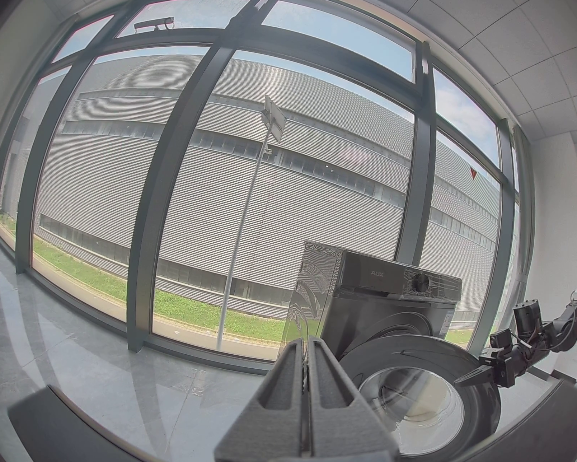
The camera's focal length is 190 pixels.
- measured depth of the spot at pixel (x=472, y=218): 124.5 cm
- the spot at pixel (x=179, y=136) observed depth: 86.8 cm
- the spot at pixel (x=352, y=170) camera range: 108.9 cm
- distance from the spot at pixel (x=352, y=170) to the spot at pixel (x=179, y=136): 101.0 cm
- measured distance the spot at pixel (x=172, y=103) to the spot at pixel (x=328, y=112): 98.7 cm
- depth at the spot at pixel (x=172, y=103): 92.9 cm
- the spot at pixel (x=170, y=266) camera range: 96.0 cm
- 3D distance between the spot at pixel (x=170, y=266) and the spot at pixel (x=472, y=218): 237.9 cm
